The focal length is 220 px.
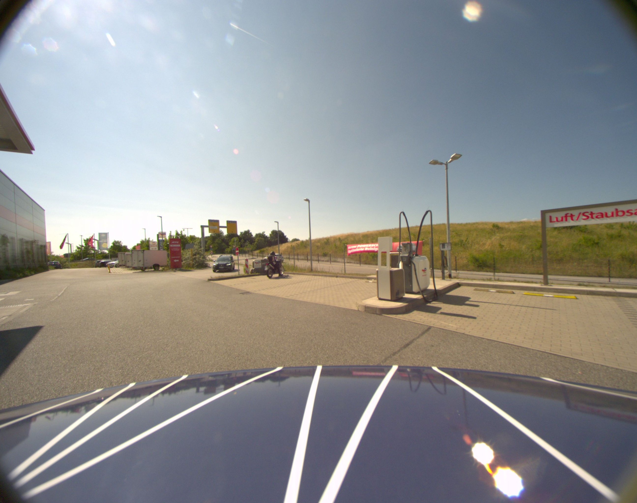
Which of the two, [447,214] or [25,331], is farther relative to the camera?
[447,214]

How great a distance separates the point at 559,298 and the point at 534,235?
3461 centimetres

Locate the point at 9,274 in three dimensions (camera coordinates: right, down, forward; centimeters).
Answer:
(-2417, 158, 1745)

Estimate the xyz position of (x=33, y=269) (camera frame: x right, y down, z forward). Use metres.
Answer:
(-31.55, 1.72, 24.69)

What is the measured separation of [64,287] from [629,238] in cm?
5334

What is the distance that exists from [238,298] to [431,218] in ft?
24.4

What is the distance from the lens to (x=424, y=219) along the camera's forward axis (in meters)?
6.46

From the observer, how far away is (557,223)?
6715mm

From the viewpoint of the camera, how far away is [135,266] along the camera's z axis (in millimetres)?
24479

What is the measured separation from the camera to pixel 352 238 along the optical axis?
48.4 meters

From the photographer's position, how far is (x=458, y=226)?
47.8 metres

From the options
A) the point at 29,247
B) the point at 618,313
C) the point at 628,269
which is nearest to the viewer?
the point at 618,313

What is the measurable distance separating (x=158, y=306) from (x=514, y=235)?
3880cm

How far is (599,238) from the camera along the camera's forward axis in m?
26.3

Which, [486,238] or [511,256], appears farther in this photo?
[486,238]

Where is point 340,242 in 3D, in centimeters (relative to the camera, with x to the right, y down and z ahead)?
(438, -255, 4849)

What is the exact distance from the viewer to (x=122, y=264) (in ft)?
111

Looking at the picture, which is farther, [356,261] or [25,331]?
[356,261]

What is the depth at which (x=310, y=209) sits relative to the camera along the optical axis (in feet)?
50.9

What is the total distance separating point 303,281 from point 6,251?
2654cm

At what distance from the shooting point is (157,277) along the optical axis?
18.7 meters

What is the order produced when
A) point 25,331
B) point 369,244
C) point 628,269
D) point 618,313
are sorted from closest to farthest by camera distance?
point 618,313 < point 25,331 < point 628,269 < point 369,244

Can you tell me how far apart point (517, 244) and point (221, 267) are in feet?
115
